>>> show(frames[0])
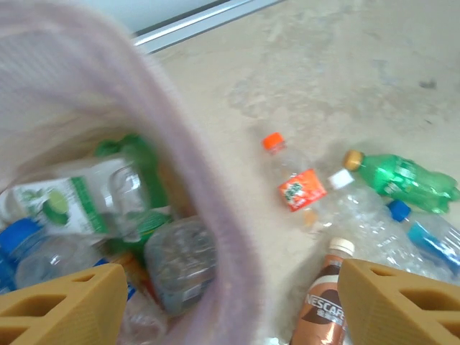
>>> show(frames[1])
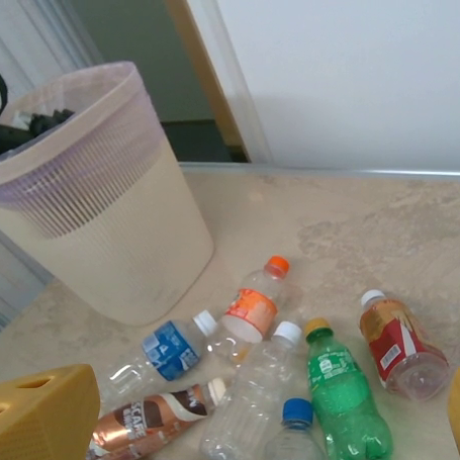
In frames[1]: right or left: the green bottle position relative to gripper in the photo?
Right.
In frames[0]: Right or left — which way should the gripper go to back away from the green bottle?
Left.
